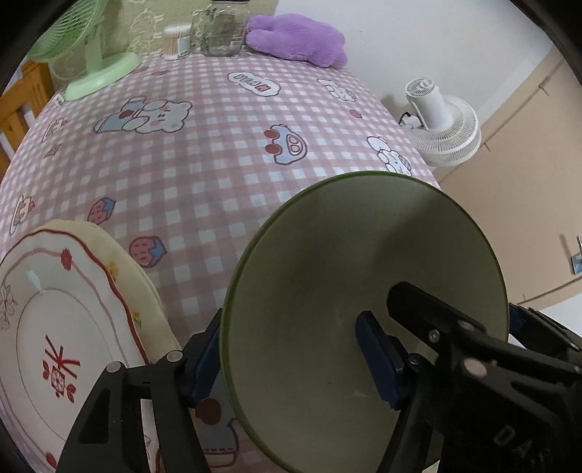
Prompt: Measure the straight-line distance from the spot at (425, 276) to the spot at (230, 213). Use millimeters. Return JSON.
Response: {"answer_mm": 146}

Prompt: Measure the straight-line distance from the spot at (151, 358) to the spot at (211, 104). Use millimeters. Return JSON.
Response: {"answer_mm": 273}

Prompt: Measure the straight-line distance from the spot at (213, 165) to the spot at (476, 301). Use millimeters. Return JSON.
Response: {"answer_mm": 221}

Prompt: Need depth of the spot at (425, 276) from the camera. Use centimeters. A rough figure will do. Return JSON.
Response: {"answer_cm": 10}

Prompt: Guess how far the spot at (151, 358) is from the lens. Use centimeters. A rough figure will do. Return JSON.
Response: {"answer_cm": 8}

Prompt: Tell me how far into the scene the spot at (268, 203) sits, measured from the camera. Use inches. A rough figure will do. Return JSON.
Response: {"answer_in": 7}

